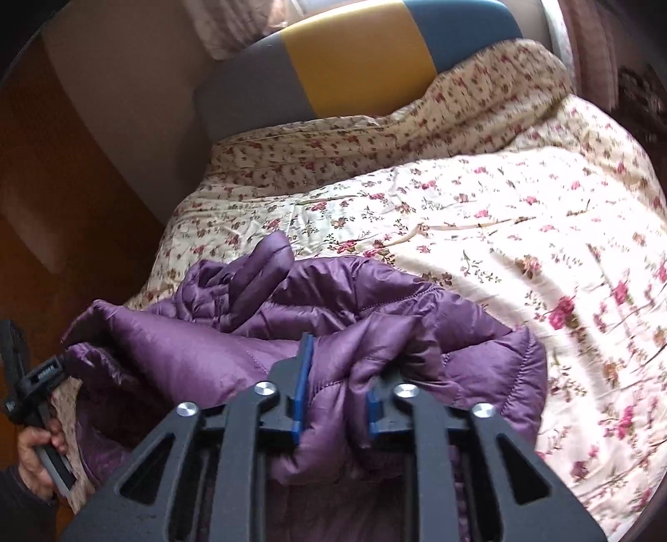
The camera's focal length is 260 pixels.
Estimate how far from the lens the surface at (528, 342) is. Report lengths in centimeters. 11.6 cm
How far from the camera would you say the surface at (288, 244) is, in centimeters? 25.4 cm
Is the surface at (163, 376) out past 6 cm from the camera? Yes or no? yes
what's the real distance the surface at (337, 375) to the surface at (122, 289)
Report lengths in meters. 1.601 m
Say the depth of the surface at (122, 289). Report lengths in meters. 1.120 m
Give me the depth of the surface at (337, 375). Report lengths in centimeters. 9.2 cm
